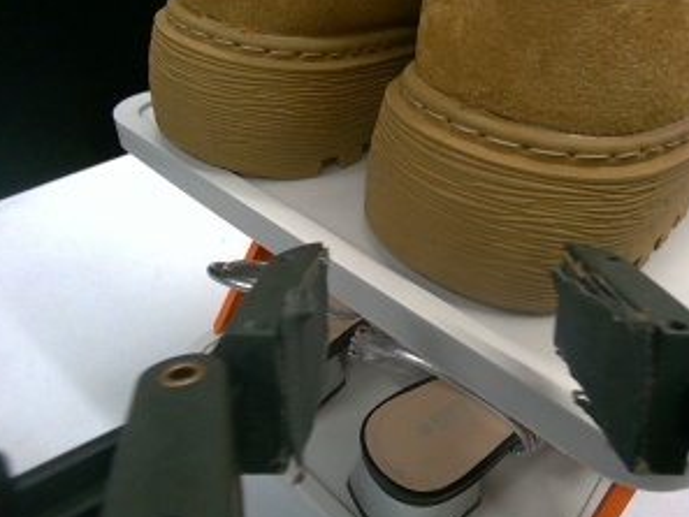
When you look at this photo, can you tell me which of the two, the surface at x=63, y=274 or the shelf near x=455, y=332, is positioned farther away from the camera that took it? Reply in plain English.

The surface at x=63, y=274 sits farther back.

What distance is the surface at x=198, y=330 from the camera at? Reply in plain English.

Approximately 351 millimetres.

Given the surface at x=337, y=420 and the surface at x=421, y=42, return the one closer to the camera. Reply in plain English.

The surface at x=421, y=42 is in front.

So is the surface at x=267, y=61 further from the camera than 300 millimetres, would you say? Return a boolean.

false

What distance is there between the shelf near x=455, y=332 and the surface at x=314, y=237? Reply in plain English.

They're about 51 millimetres apart.

How far back from the lens is the surface at x=314, y=237? Reply in plain English.

Around 148 millimetres.

In three-dimensional space, how far apart are the surface at x=267, y=61 and the surface at x=198, y=330? Reply in plain English.

roughly 235 millimetres

Depth of the surface at x=574, y=402 from the viewer? Reply in plain English.

Around 102 millimetres.

